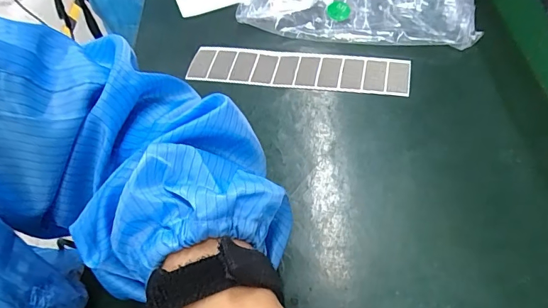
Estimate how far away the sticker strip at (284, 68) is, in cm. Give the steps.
Endpoints: (189, 63), (410, 79)
True size: about 21.7 cm
Size in pixels = sqrt((410 - 189)^2 + (79 - 63)^2) = 222 px
Focal length: about 400 px
Depth = focal length * true size / size in pixels = 400 * 21.7 / 222 = 39.1 cm
